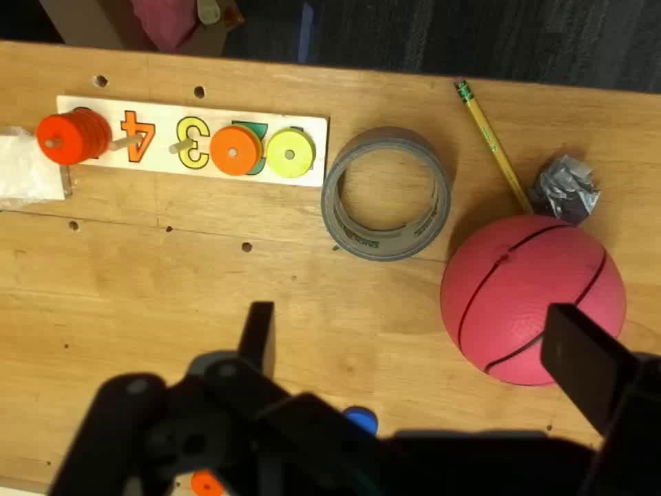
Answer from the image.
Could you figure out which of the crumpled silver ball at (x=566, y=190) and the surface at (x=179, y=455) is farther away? the crumpled silver ball at (x=566, y=190)
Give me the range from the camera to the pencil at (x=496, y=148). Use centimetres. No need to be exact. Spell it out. thirty-seven centimetres
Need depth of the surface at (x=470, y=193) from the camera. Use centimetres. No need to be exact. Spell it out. forty centimetres
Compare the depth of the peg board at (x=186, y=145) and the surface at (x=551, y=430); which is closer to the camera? the peg board at (x=186, y=145)
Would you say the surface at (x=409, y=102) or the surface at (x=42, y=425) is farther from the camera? the surface at (x=42, y=425)
